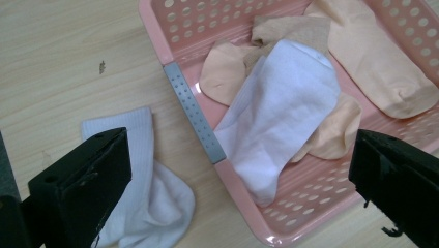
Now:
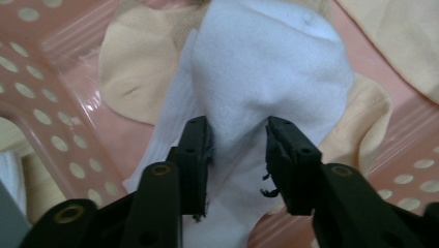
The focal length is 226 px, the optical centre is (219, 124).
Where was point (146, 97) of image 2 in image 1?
[225, 90]
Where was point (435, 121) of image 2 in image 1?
[388, 126]
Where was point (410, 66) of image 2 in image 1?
[373, 94]
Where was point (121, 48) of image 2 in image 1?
[216, 62]
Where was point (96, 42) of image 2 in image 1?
[200, 57]
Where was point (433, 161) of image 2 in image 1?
hidden
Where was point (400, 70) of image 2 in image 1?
[368, 95]
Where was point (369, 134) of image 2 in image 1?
[350, 125]
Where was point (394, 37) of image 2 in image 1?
[365, 77]
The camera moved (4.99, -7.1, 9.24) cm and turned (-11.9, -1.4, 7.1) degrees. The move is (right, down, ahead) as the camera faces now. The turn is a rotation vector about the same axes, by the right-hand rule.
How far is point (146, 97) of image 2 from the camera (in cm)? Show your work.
Same point in image 1: (225, 90)
Lens distortion: small
Corrected for the turn = (225, 90) rotated by (11.9, 1.4, -7.1) degrees = (224, 39)
Parallax in x = 224 - 146 = 78 px
Pixels from centre = 224 - 219 = 5 px
Depth = (focal length · move right - pixels from centre · move ahead) / parallax = (226 · 4.99 - 5 · 9.24) / 78 = (1127.74 - 46.2) / 78 = 1081.54 / 78 = 13.9 cm
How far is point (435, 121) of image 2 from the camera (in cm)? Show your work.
Same point in image 1: (388, 126)
Lens distortion: small
Corrected for the turn = (388, 126) rotated by (11.9, 1.4, -7.1) degrees = (398, 56)
Parallax in y = 56 - 121 = -65 px
Pixels from centre = 56 - 124 = -68 px
Depth = (focal length · move down - pixels from centre · move ahead) / parallax = (226 · (-7.1) - (-68) · 9.24) / (-65) = (-1604.6 - (-628.32)) / (-65) = -976.28 / (-65) = 15.0 cm
